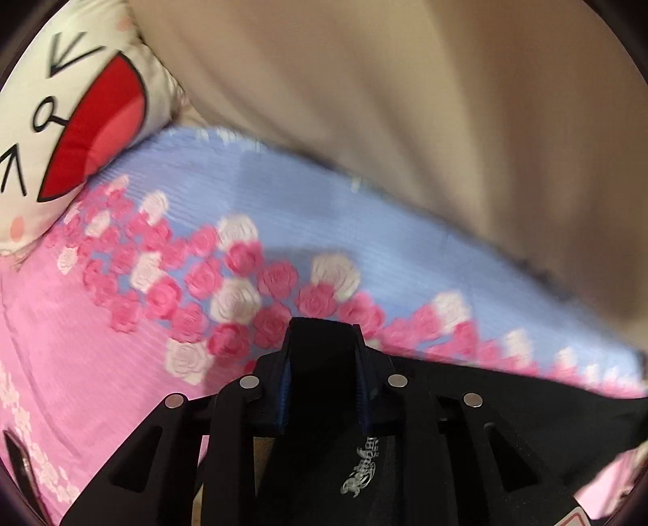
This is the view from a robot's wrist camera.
<question>How far away does the spot at (409, 213) sit from the point where this was shot? Tell me briefly.</question>
<answer>Approximately 0.227m.</answer>
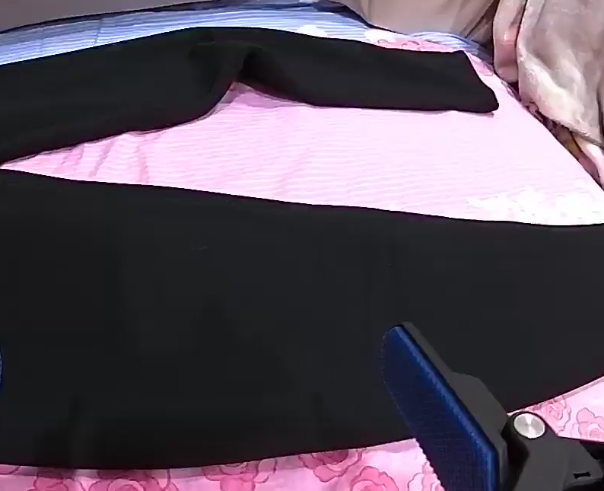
<question>How far away does the spot at (238, 24) sit from the point where this was shot? Tell me briefly.</question>
<answer>Approximately 0.483m.</answer>
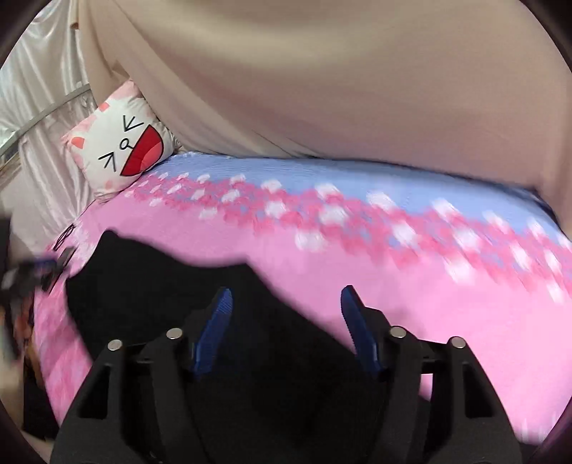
<question>How far away does the spot at (344, 146) sit from the point where this was shot? Tell me briefly.</question>
<answer>Approximately 0.305m.</answer>
